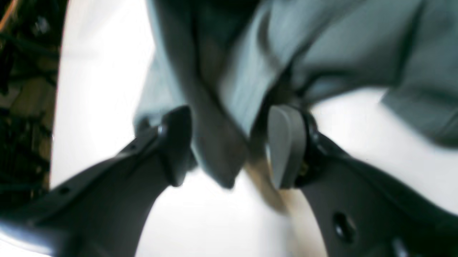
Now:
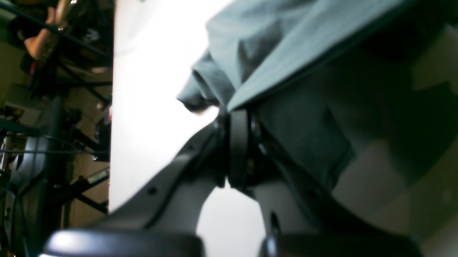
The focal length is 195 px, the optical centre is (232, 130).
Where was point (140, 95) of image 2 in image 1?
[87, 129]
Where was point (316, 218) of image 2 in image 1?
on the gripper
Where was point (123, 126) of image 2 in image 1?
[66, 166]
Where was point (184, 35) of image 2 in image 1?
[146, 58]
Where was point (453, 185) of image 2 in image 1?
out of view
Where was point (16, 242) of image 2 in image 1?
out of view
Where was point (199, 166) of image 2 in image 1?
on the gripper
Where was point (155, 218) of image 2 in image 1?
on the gripper
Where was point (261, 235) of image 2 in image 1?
out of view
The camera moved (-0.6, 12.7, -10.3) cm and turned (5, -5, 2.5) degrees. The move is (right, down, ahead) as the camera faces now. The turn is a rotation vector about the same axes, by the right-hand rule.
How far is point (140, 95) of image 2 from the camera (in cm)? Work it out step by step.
Match in image 1: (87, 129)
Lens distortion: small
With the camera's turn undone = (87, 129) rotated by (-5, 5, -2.5) degrees = (112, 151)
Shift in y = 151 - 95 = 56 px
Pixels from centre = 151 - 130 = 21 px
Depth = (focal length × move down - pixels from centre × move ahead) / shift = (195 × 12.7 - 21 × (-10.3)) / 56 = (2476.5 - (-216.3)) / 56 = 2692.8 / 56 = 48.1 cm
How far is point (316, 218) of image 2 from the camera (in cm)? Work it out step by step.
Match in image 1: it moves with the camera, so can't triangulate
Depth ≈ 5.3 cm
